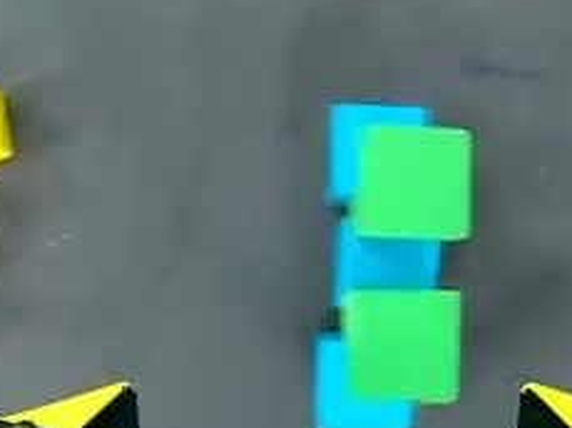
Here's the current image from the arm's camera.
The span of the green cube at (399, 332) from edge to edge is 3.0 cm.
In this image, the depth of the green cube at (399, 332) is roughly 13.5 cm.
